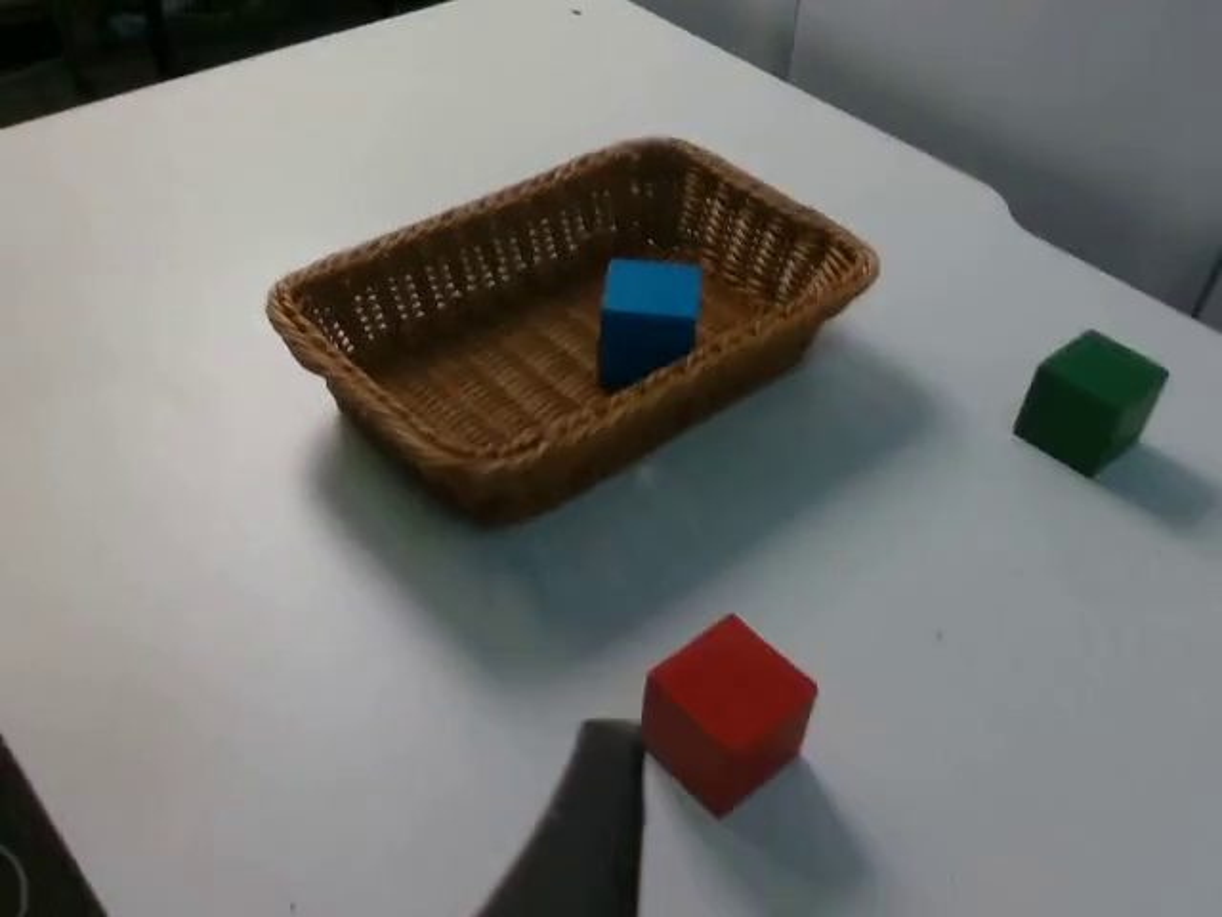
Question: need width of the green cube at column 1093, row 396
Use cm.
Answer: Around 6.6 cm across.

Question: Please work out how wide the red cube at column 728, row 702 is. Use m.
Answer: Close to 0.067 m.

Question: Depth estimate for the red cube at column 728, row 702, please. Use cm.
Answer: The depth is 45.1 cm.

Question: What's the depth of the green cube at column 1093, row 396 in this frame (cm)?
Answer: Its depth is about 60.2 cm.

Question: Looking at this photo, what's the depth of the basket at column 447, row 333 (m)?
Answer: The depth is 0.676 m.

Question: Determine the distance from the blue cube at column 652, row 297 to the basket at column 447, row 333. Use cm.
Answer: Roughly 13.0 cm.

